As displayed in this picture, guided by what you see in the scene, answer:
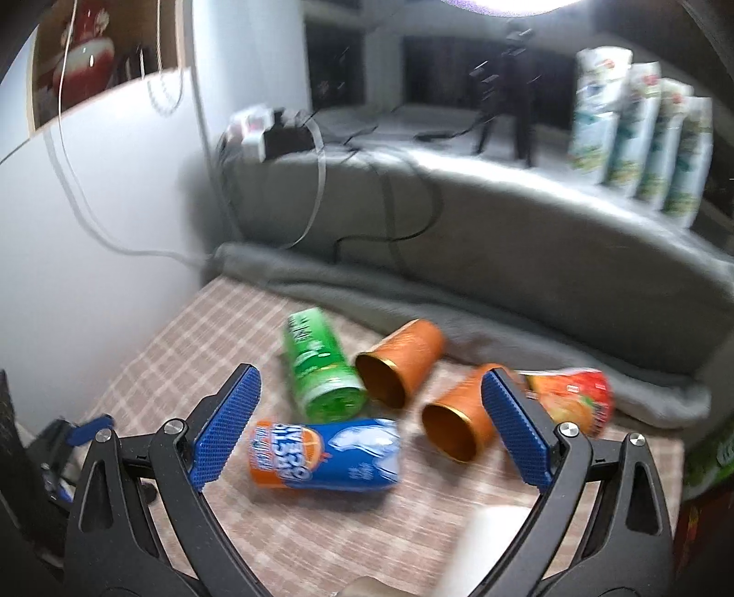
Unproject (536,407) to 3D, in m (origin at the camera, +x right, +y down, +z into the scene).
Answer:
(0.057, 0.040, 0.078)

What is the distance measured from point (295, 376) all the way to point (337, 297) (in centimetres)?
14.1

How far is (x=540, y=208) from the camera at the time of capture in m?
0.227

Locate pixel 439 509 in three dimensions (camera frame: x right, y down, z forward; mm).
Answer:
(64, 198, 193)

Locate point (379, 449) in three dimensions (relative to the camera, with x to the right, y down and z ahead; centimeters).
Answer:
(0.8, 12.0, 18.9)

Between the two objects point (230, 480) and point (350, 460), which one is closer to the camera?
point (350, 460)

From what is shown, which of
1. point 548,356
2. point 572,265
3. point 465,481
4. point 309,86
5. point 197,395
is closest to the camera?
point 465,481

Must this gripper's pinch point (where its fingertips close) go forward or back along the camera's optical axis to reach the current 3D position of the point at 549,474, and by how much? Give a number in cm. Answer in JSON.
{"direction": "back", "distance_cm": 7.5}

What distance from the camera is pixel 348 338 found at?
35.8 centimetres

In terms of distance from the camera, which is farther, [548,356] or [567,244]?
[548,356]

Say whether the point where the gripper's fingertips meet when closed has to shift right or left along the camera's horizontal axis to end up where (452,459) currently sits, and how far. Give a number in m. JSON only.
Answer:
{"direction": "right", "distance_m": 0.080}

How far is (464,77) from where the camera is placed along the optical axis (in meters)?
0.750

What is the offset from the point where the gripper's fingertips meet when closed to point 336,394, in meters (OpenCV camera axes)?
(-0.030, 0.056, 0.110)

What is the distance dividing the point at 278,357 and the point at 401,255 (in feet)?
0.651

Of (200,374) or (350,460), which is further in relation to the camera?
(200,374)

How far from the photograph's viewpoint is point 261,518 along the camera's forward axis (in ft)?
0.608

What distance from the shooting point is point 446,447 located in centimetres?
23.5

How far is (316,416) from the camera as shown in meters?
0.249

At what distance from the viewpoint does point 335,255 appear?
1.330ft

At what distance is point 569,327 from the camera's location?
10.82 inches

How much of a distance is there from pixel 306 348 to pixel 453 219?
7.92 inches

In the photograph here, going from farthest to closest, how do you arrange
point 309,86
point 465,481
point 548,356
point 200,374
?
point 309,86 > point 200,374 > point 548,356 > point 465,481

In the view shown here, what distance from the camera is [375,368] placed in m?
0.288

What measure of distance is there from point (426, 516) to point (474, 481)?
5.7 centimetres

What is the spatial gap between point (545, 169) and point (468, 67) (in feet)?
2.513

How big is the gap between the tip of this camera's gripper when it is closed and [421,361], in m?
0.147

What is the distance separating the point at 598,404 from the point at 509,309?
0.530 feet
